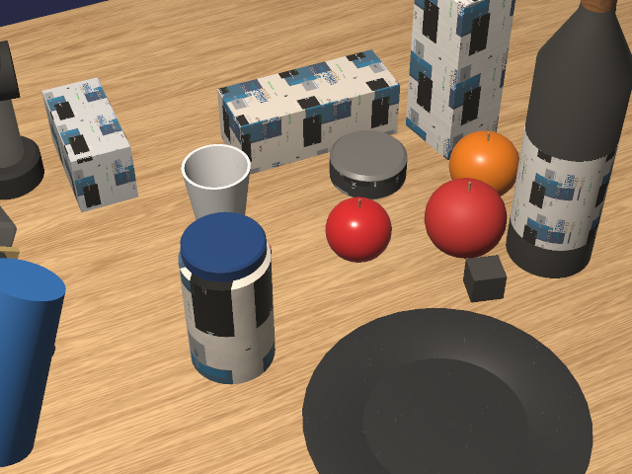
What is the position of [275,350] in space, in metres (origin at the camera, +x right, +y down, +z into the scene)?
(-0.039, 0.106, 1.035)

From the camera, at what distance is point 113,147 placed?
1.15 meters

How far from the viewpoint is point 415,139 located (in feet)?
4.16

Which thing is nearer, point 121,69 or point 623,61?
point 623,61

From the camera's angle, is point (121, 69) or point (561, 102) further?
point (121, 69)

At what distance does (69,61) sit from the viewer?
4.530 ft

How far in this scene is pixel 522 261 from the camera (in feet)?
3.65

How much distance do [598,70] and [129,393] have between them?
508mm

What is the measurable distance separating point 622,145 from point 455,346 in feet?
1.23

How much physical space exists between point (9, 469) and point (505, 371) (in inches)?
17.80

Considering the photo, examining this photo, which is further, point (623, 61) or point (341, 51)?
point (341, 51)

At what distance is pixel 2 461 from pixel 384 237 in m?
0.55

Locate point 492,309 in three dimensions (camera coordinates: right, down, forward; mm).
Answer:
(174, 71, 1082)

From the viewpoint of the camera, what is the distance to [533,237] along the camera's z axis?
1.08 meters

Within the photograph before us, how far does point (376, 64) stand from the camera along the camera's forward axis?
4.113ft

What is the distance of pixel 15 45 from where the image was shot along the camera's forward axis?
1406mm

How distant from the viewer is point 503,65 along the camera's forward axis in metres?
1.20
